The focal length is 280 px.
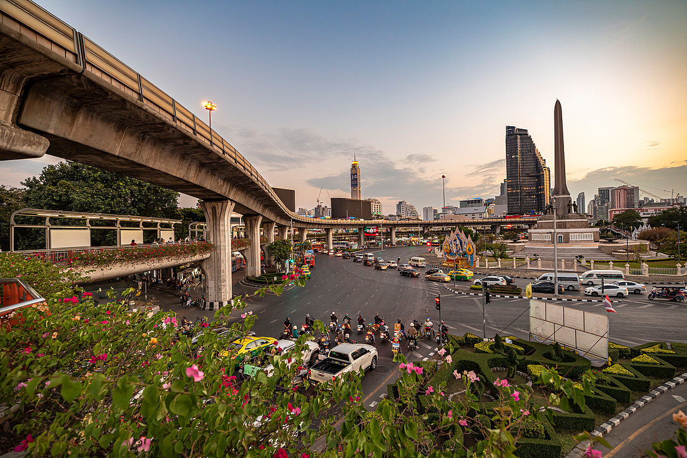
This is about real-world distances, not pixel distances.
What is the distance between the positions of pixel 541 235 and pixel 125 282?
7139 centimetres

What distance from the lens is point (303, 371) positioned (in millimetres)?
11891

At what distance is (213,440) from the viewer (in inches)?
97.4

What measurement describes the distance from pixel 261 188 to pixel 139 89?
15376mm

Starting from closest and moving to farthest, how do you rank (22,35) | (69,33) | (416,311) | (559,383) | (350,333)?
(559,383)
(22,35)
(69,33)
(350,333)
(416,311)

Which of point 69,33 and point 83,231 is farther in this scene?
point 83,231

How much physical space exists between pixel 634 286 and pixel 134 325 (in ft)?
112

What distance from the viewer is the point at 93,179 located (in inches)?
1146

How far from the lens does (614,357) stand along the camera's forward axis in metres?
11.8

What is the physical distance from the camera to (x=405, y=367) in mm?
3988

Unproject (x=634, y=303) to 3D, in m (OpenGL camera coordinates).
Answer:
(22.05, -5.67, -21.41)

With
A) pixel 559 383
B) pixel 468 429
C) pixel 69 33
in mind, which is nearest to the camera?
pixel 559 383

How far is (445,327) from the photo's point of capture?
53.8 ft

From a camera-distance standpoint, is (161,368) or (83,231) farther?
(83,231)

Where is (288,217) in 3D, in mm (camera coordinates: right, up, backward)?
(-10431, 2239, -53375)

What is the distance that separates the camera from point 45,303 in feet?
18.0

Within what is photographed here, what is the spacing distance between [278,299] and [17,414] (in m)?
24.9

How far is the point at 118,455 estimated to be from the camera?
2.22 metres

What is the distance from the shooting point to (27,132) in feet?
26.3

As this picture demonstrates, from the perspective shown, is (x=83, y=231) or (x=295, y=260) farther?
(x=295, y=260)

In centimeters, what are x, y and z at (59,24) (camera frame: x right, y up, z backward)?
(-795, 571, -791)

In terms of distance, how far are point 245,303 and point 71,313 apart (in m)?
3.30

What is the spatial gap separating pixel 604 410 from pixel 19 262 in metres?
19.8
